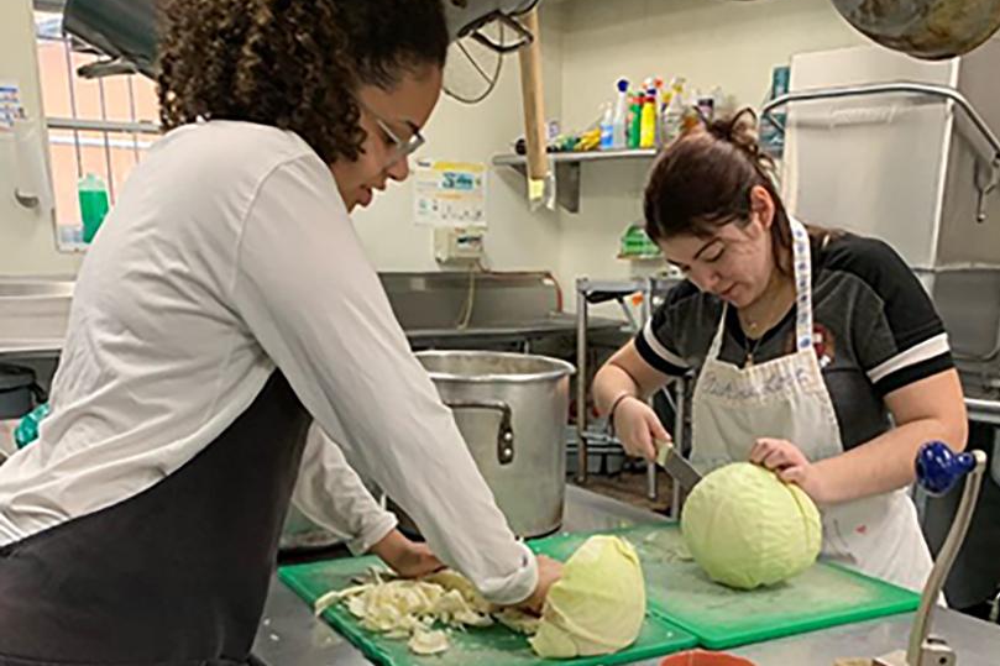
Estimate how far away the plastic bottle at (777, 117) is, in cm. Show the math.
Endpoints: (780, 64), (773, 159)
True span ≈ 31.7 cm
Apparent span = √((780 - 773)² + (159 - 64)²) = 95 px
Focal length ≈ 900 px
Distance from the camera = focal length · true span / apparent span = 900 · 31.7 / 95 = 300.3 cm
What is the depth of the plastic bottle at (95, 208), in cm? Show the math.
Endpoints: (84, 175), (91, 242)
True span ≈ 26.9 cm
Apparent span = √((91 - 84)² + (242 - 175)²) = 67 px
Distance from the camera = focal length · true span / apparent span = 900 · 26.9 / 67 = 361.3 cm
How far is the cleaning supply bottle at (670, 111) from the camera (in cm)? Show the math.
Endpoints: (680, 77), (665, 145)
True span ≈ 29.1 cm
Apparent span = √((680 - 665)² + (145 - 77)²) = 70 px
Distance from the camera = focal length · true span / apparent span = 900 · 29.1 / 70 = 374.1 cm
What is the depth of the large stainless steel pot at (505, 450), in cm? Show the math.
Endpoints: (523, 353), (523, 538)
True span ≈ 24.5 cm
Apparent span = 538 - 353 = 185 px
Distance from the camera = focal length · true span / apparent span = 900 · 24.5 / 185 = 119.2 cm
